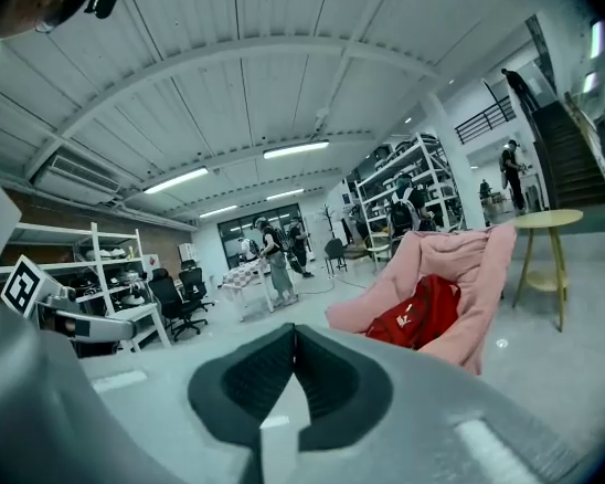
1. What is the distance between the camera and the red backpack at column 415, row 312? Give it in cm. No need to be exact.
62 centimetres.
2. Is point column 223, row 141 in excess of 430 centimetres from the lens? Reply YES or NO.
NO.
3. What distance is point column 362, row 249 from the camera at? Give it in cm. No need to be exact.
484 centimetres.
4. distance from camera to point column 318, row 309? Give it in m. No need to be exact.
2.32 metres.
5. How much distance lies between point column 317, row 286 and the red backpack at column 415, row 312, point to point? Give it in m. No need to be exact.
2.79 metres.
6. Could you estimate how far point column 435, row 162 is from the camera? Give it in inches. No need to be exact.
78 inches.
